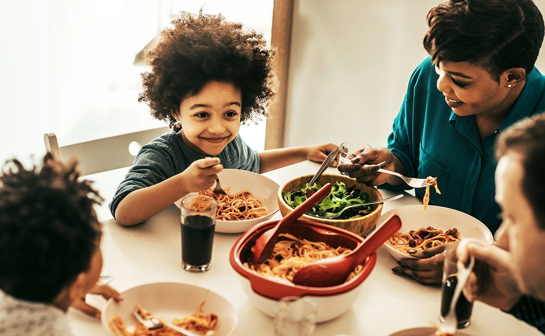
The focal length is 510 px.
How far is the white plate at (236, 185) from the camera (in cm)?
179.1
